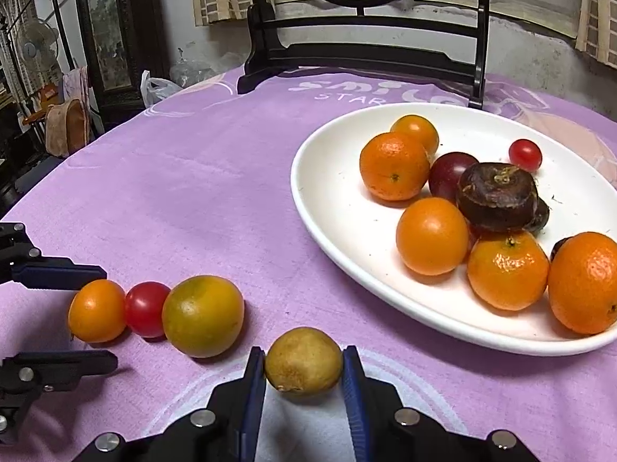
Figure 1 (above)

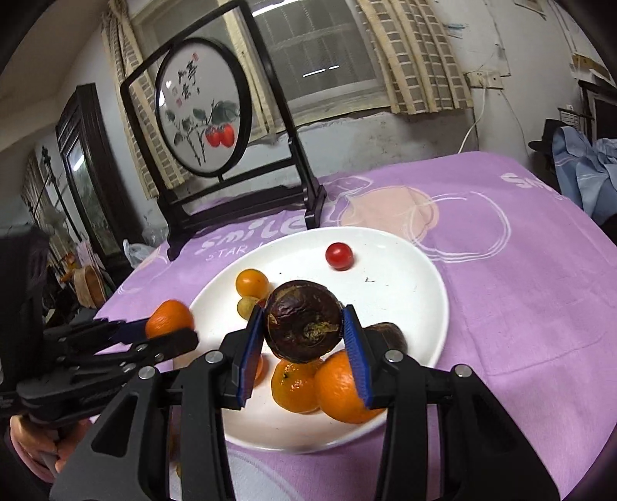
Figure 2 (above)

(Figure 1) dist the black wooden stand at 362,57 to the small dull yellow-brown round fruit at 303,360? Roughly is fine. I get 0.45 meters.
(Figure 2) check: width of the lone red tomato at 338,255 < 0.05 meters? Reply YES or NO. YES
